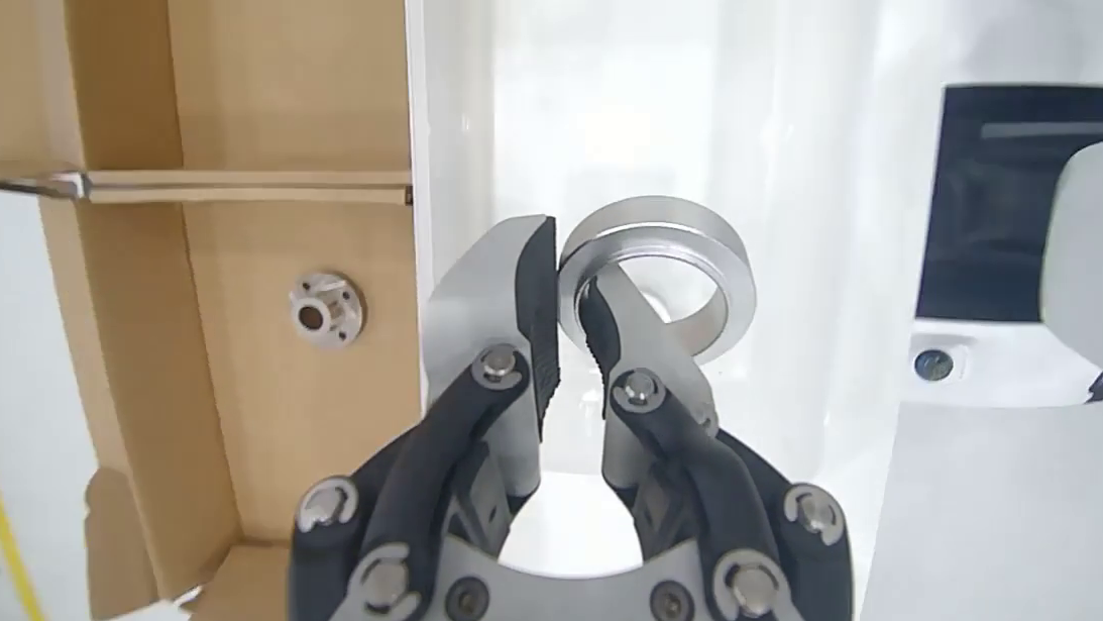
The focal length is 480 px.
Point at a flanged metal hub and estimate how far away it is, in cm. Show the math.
Position in the image: (325, 310)
Opposite edges: (290, 310), (364, 310)
Span in the image = 364 - 290 = 74 px
True span: about 4.8 cm
Depth = focal length * true span / span in the image = 480 * 4.8 / 74 = 31.1 cm
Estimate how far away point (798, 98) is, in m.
0.283
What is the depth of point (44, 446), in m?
1.270
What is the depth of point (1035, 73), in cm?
54.2
